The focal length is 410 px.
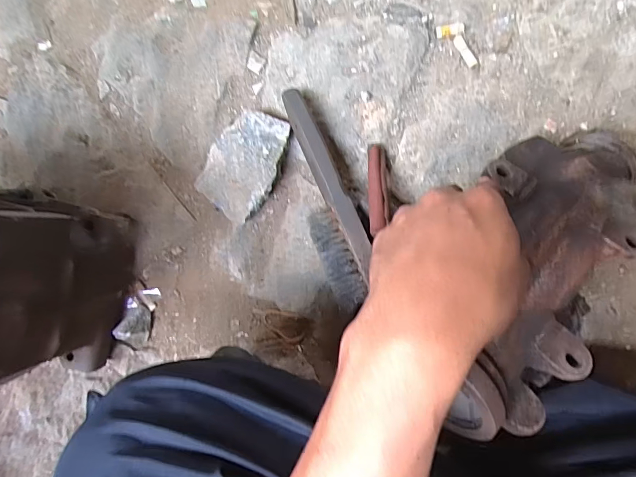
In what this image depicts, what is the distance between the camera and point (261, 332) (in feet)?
1.41

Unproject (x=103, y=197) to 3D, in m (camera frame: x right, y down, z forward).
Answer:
(-0.227, -0.043, 0.437)

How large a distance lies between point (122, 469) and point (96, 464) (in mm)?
14

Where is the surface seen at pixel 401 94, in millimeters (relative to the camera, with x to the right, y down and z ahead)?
(86, -148, 425)

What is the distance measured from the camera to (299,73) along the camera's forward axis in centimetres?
42.6

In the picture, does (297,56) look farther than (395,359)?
Yes

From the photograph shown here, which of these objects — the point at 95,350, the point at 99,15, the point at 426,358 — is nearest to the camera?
the point at 426,358

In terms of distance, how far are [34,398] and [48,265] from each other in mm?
196

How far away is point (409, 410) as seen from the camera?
0.565ft

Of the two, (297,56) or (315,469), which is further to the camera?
(297,56)

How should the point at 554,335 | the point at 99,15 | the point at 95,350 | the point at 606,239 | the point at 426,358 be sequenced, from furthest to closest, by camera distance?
the point at 99,15, the point at 95,350, the point at 606,239, the point at 554,335, the point at 426,358

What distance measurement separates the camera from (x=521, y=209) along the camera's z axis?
303mm

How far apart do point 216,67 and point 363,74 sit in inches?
6.22

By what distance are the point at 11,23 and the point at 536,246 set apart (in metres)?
0.59

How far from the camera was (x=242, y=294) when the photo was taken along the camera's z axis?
17.14 inches

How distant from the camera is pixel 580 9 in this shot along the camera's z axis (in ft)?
1.34

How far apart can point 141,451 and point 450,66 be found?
0.43 m

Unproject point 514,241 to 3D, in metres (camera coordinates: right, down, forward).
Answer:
(0.100, 0.002, 0.211)

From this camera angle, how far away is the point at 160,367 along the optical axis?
0.26 m

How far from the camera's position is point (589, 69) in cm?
40.8

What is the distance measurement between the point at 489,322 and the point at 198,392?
0.529 ft

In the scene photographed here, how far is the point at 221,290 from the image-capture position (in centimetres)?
43.8

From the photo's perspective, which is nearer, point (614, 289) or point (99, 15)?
point (614, 289)
